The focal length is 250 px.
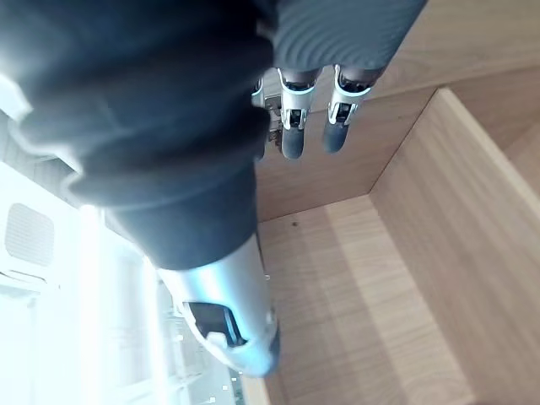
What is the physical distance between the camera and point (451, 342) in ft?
1.467

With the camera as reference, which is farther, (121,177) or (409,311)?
(409,311)

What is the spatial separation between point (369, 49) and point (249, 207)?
67mm

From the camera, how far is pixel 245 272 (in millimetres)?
124

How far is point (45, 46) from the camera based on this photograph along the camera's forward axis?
4.4 centimetres

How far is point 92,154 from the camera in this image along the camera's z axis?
0.062m

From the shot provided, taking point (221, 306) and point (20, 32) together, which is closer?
point (20, 32)

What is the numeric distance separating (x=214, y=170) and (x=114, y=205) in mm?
36

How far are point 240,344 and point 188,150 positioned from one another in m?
0.121

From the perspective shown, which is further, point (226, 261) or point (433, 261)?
point (433, 261)

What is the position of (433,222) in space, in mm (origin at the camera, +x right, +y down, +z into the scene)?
(286, 17, 427)

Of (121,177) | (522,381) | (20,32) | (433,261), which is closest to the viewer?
(20,32)

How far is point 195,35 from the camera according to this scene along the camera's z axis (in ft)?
0.174

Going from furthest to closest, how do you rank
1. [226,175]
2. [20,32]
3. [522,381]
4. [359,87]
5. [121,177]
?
1. [522,381]
2. [359,87]
3. [226,175]
4. [121,177]
5. [20,32]

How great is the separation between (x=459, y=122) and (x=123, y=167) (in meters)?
0.443

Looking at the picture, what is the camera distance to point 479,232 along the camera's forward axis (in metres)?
0.345

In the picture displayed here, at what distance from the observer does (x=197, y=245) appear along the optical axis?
10.5 cm

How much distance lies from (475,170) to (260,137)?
38.6cm

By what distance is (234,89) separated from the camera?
0.064m

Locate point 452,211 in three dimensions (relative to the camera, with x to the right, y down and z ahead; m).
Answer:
(0.287, -0.001, 0.384)

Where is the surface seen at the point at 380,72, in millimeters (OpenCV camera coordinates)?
(47, -56, 102)

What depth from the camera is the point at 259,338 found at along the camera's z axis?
0.495 feet

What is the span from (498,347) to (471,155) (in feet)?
0.899
